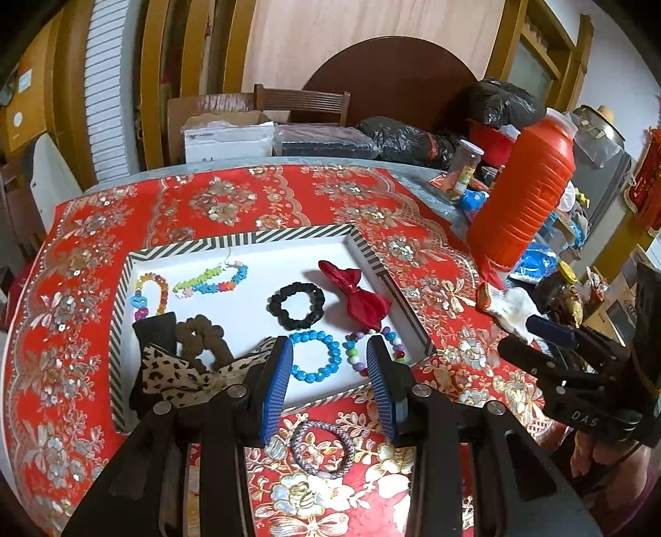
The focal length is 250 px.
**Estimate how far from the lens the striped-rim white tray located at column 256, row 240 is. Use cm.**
33.3

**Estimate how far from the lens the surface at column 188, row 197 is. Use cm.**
41.9

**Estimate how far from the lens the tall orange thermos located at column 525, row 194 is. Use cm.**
31.6

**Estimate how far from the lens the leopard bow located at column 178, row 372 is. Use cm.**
17.5

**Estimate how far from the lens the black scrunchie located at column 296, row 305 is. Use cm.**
30.2

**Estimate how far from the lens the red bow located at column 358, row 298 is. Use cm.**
29.2

